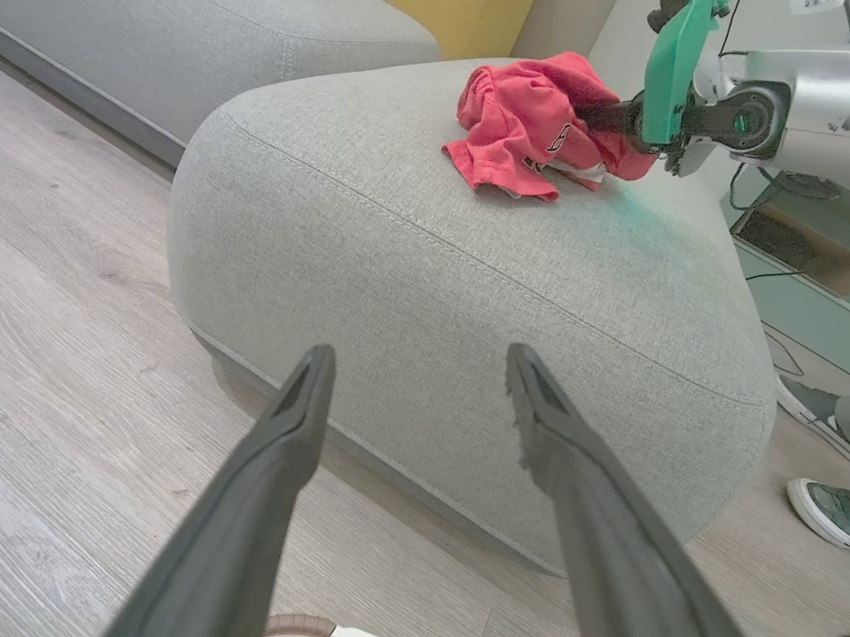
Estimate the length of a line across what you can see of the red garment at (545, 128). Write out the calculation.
Physical span ≈ 15.0 cm
Edges: (445, 144), (620, 117)
Span in pixels = √((620 - 445)² + (144 - 117)²) = 177 px
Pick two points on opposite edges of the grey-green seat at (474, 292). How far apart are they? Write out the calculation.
Physical span ≈ 51.9 cm
Edges: (194, 134), (760, 455)
Span in pixels = √((760 - 194)² + (455 - 134)²) = 651 px
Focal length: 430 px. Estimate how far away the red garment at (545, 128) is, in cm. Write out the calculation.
Depth = focal length · physical span / span in pixels = 430 · 15.0 / 177 = 36.4 cm
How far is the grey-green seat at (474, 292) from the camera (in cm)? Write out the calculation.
Depth = focal length · physical span / span in pixels = 430 · 51.9 / 651 = 34.3 cm
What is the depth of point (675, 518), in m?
0.326
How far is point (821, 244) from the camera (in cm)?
125.8
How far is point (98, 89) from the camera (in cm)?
74.6
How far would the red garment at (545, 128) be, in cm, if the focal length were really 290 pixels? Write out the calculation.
Depth = focal length · physical span / span in pixels = 290 · 15.0 / 177 = 24.6 cm
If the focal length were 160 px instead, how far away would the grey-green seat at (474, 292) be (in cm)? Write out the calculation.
Depth = focal length · physical span / span in pixels = 160 · 51.9 / 651 = 12.8 cm
